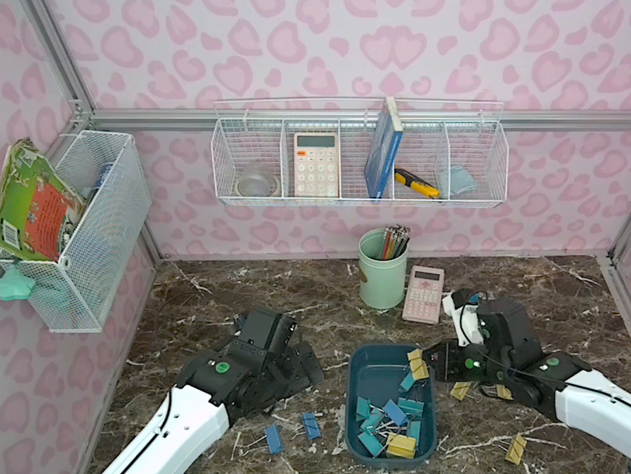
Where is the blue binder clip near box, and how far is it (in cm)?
(309, 420), 94.0 cm
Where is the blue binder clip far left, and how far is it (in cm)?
(274, 432), 92.1 cm
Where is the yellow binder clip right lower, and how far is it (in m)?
(516, 450), 0.892 m
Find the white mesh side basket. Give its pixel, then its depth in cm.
(75, 291), 74.2 cm
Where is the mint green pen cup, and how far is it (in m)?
(383, 286), 1.114 m
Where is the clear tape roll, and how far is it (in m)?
(248, 185), 0.987 m
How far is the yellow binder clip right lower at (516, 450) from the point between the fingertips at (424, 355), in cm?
25.7
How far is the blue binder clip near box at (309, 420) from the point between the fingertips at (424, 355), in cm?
26.9
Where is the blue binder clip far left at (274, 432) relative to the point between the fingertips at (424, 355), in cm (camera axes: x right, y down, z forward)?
-27.5, 15.7, 7.4
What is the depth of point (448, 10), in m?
0.846
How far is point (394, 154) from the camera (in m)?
0.878
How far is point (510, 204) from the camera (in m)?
1.160
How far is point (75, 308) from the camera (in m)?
0.776
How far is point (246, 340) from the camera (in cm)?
60.5
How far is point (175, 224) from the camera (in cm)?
119.4
